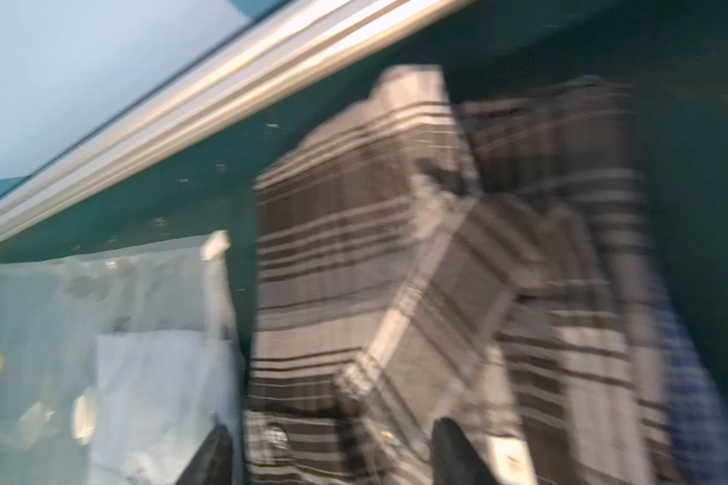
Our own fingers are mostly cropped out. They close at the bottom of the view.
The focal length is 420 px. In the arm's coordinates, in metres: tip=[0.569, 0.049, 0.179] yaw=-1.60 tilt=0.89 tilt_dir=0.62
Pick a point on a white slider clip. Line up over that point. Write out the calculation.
White slider clip: pixel (216, 246)
Going straight down, the gripper lands at: (473, 395)
Gap right in the image ≈ -0.234 m
Gap up in the image ≈ 0.089 m
Image right, in the arm's axes = (cos(yaw), sin(yaw)) = (cos(-1.60), sin(-1.60)) = (-0.029, -1.000)
Image up, in the arm's axes = (-sin(yaw), cos(yaw)) = (1.000, -0.029)
Move = gap right × image right + gap up × image up = -0.234 × (-0.029, -1.000) + 0.089 × (1.000, -0.029) = (0.096, 0.231) m
Target = tip + move = (0.569, 0.049) + (0.096, 0.231) = (0.665, 0.280) m
Length of the move = √(0.096² + 0.231²) = 0.250 m
Lined up before the move (within 0.02 m)? 0.250 ≥ 0.02, so no
